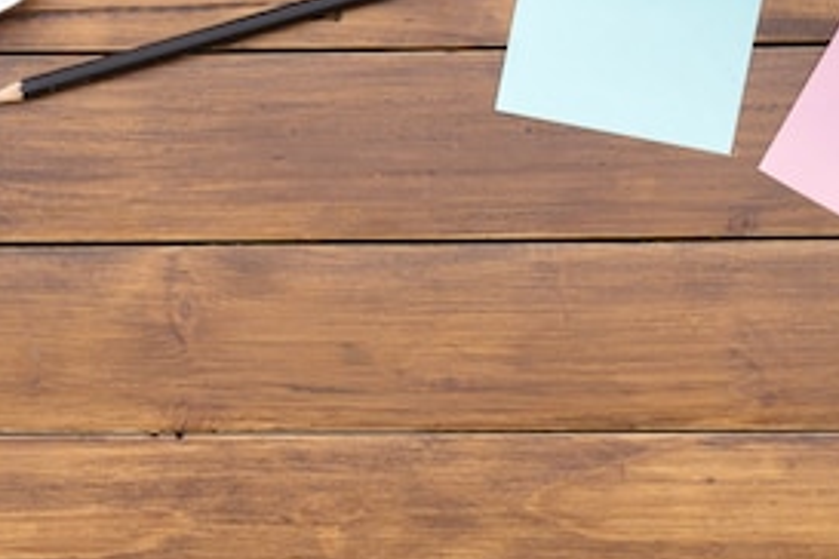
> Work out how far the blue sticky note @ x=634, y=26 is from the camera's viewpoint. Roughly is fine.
The camera sees the blue sticky note @ x=634, y=26 at a depth of 34 inches.
